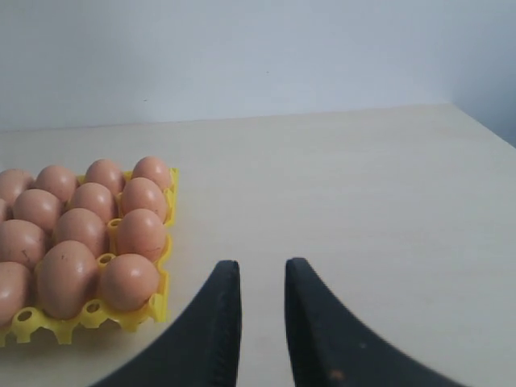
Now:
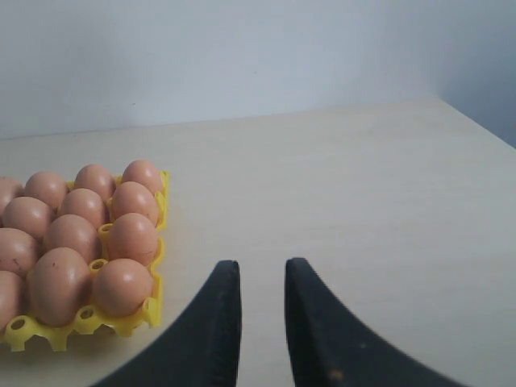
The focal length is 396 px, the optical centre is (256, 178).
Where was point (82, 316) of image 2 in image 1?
[88, 310]
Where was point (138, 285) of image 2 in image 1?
[145, 280]
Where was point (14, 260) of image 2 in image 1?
[23, 251]
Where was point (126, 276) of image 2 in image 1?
[133, 272]
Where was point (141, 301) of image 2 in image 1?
[147, 297]
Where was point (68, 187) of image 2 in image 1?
[78, 181]
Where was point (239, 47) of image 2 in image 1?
[252, 47]
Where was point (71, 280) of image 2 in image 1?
[79, 273]
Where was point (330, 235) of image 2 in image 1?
[337, 238]
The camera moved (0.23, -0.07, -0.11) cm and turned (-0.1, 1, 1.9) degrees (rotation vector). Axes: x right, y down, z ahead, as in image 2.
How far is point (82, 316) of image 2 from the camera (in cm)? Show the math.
In image 1: (88, 310)
Lens distortion: small
Without the rotation = (88, 310) rotated by (0.1, -1, -1.9) degrees = (84, 316)
Disparity in x = 84 - 82 = 2 px, too small to triangulate
Estimated depth ≈ 29.8 cm
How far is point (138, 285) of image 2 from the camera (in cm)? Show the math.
In image 1: (145, 280)
Lens distortion: small
Without the rotation = (145, 280) rotated by (0.1, -1, -1.9) degrees = (141, 284)
Disparity in x = 141 - 138 = 3 px, too small to triangulate
Estimated depth ≈ 30.2 cm
